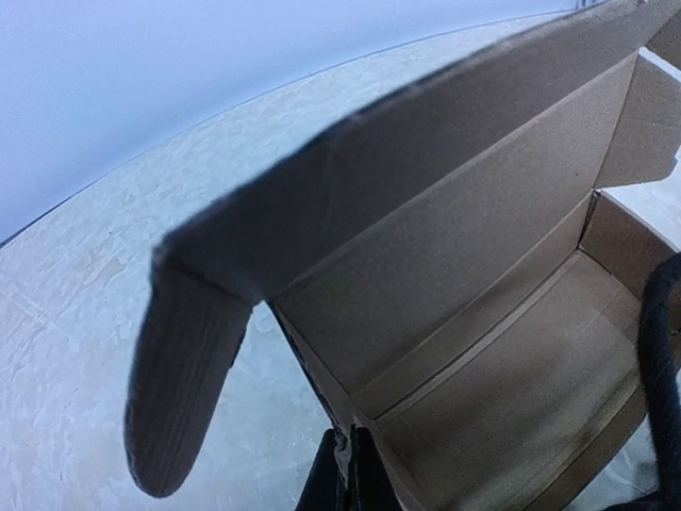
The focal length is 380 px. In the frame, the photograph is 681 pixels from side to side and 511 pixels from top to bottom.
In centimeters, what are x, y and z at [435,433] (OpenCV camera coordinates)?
(4.7, 8.9, 17.1)

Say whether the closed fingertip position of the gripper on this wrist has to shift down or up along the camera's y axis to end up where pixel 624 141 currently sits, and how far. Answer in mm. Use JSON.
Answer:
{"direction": "up", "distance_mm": 108}

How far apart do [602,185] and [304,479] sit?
22.6 cm

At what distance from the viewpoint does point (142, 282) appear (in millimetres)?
288

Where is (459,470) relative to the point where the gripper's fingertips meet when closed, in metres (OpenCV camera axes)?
(0.056, 0.054, 0.063)

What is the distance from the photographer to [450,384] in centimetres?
18.6

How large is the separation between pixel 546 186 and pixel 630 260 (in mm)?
103

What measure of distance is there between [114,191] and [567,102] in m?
0.457

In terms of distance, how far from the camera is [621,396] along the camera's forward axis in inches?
6.21

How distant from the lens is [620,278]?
0.622 feet

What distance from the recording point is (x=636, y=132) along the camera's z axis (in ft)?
0.446

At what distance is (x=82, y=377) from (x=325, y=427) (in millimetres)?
207

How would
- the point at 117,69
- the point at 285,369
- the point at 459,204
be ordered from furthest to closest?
1. the point at 117,69
2. the point at 285,369
3. the point at 459,204

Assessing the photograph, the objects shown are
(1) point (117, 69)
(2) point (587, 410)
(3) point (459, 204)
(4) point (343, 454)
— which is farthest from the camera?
(1) point (117, 69)

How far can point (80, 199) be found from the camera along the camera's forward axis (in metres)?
0.409

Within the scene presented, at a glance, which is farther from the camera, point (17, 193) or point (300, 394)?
point (17, 193)

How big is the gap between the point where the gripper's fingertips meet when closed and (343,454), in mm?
15

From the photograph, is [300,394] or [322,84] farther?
[322,84]

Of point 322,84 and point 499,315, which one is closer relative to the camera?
point 499,315

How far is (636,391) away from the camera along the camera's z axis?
0.157m

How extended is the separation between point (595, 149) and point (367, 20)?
0.422 meters

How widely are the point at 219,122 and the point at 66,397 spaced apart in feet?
1.125

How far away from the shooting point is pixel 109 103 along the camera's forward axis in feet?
1.314

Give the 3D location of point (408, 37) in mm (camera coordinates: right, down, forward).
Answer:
(97, -320, 482)

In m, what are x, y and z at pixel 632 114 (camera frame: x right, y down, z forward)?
(0.136, -0.066, 0.130)

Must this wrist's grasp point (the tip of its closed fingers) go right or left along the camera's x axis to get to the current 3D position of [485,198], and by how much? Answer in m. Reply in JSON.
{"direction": "right", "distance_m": 0.044}

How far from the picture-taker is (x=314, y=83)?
427 millimetres
